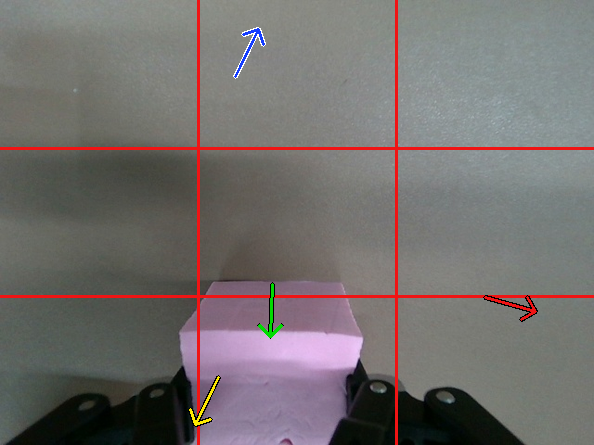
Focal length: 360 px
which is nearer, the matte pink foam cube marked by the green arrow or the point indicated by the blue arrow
The matte pink foam cube marked by the green arrow
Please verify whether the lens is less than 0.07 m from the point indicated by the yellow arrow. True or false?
False
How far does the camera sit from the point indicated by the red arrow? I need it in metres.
About 0.177 m
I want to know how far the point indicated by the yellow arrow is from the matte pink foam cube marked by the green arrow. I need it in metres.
About 0.041 m
